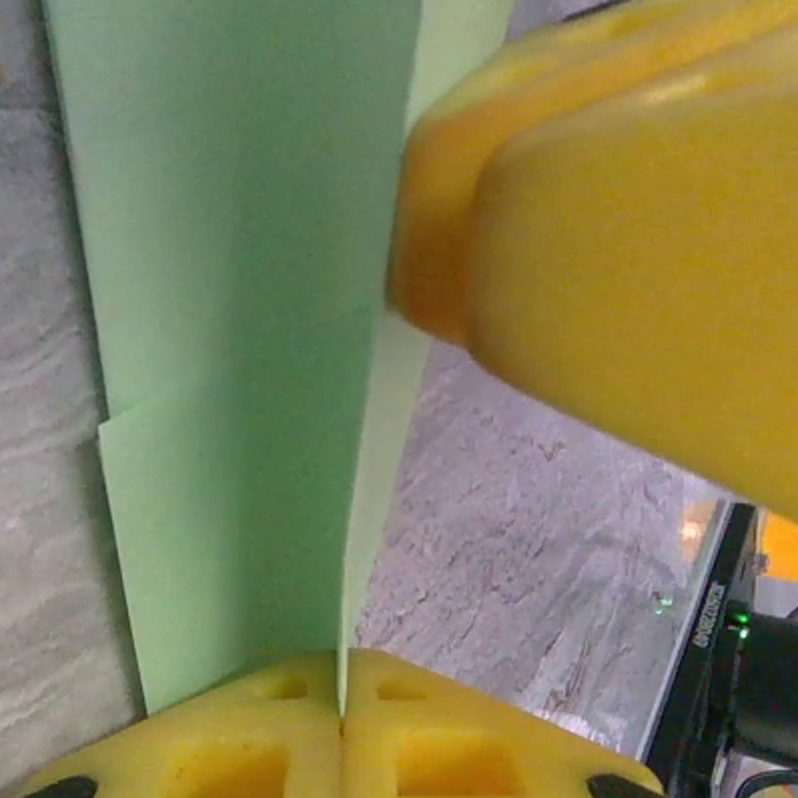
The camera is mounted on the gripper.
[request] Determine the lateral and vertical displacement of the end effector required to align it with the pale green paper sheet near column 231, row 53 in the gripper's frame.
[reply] left: 1.0 cm, then up: 6.9 cm
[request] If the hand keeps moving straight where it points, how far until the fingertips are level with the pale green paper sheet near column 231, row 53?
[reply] about 0.9 cm
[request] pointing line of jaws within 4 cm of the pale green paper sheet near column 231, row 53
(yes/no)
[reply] no
